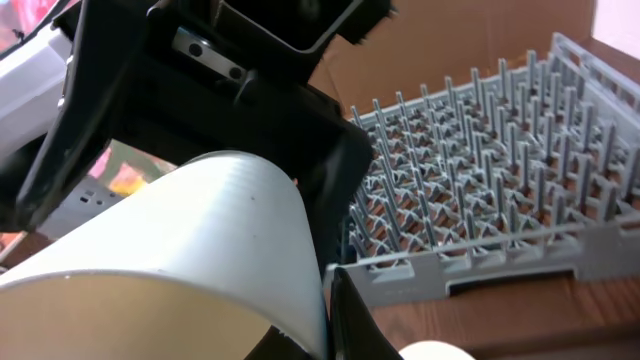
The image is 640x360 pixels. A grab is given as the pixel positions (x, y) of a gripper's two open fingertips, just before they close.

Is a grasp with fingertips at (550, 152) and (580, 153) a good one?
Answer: Yes

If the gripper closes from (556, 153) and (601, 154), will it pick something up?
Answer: No

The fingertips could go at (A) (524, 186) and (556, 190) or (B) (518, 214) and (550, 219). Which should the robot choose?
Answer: A

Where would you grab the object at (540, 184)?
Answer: [[526, 190], [554, 191]]

